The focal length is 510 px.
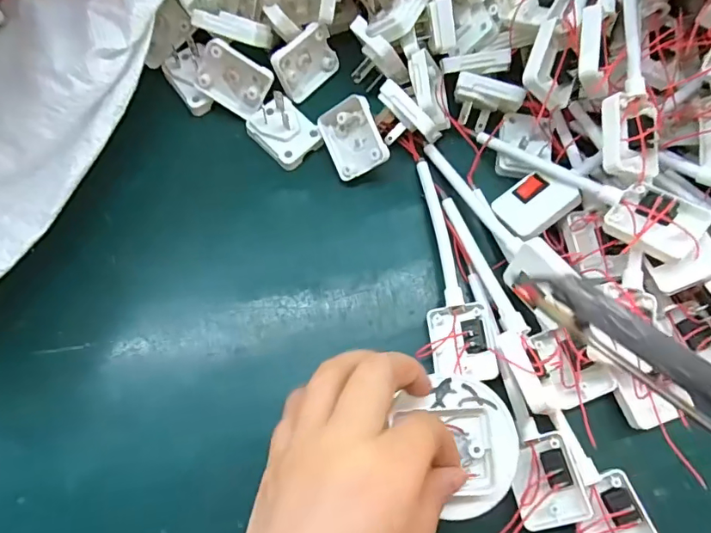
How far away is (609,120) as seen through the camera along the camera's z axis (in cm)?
29.8

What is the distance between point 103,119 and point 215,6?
0.110 m

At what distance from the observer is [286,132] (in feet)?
1.159

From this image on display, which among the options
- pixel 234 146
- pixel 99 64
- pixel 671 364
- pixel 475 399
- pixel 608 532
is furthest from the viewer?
pixel 234 146

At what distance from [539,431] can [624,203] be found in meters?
0.145

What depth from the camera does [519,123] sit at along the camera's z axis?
36.6 centimetres

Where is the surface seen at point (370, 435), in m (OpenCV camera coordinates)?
(0.005, 0.061, 0.183)

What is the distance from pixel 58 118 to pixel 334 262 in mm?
193

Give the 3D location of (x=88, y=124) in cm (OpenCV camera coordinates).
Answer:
(-16.6, -8.9, 31.6)

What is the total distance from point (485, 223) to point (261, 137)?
165 mm

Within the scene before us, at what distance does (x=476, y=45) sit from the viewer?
0.365 m

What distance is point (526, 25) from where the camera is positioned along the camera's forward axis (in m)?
0.345

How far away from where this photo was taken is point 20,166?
31.9 cm

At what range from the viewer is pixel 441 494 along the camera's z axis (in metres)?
0.213

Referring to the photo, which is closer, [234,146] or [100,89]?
[100,89]

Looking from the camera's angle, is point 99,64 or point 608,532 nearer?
point 608,532

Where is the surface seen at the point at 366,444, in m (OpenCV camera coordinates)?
(0.004, 0.063, 0.180)

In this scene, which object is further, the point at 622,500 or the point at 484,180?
the point at 484,180

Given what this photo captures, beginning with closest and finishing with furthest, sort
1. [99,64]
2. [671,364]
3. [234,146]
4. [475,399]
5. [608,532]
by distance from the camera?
1. [671,364]
2. [475,399]
3. [608,532]
4. [99,64]
5. [234,146]

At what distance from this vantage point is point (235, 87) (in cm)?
36.2

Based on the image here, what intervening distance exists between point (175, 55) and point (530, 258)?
0.280 metres

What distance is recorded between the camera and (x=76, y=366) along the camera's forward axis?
1.321 ft

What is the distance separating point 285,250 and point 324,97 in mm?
125
